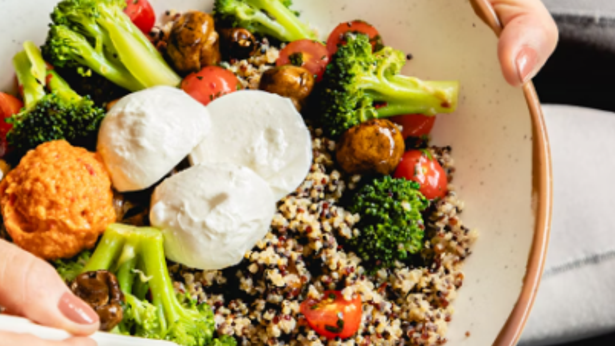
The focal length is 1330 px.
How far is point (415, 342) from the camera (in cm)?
52.0
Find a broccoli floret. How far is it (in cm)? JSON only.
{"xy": [374, 89], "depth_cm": 53.6}
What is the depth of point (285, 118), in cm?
52.9
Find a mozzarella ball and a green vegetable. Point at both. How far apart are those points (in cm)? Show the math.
Mozzarella ball: at (213, 215), depth ≈ 50.3 cm
Green vegetable: at (152, 294), depth ≈ 51.3 cm
Gap in the image plane ≈ 3.9 cm
Depth gap = 51.3 - 50.3 = 1.0 cm
Distance = √(gap in the image plane² + depth gap²) = √(3.9² + 1.0²) = 4.0 cm
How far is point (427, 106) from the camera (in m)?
0.54
